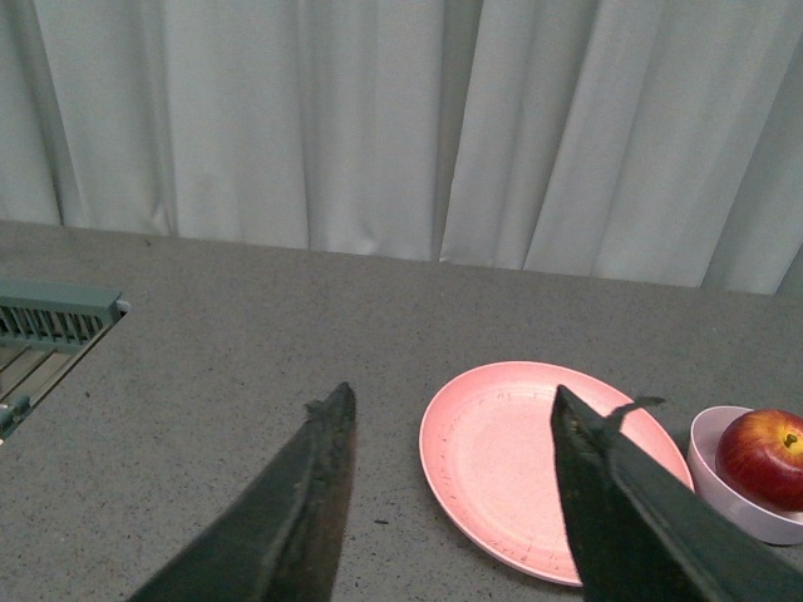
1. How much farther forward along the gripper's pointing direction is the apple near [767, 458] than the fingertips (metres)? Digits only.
0.20
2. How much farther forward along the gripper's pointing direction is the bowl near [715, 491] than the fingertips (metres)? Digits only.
0.19
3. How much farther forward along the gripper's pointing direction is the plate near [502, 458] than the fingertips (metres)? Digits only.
0.24
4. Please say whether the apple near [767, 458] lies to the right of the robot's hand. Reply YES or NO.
YES
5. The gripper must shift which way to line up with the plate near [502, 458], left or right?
right
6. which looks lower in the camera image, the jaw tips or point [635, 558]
point [635, 558]
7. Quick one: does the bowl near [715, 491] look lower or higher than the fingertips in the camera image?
lower
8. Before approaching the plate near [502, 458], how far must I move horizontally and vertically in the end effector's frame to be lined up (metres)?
right by 0.08; down by 0.27
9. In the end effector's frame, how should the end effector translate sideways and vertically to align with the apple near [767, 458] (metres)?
right by 0.28; down by 0.23
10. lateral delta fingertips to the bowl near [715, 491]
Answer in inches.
right by 10
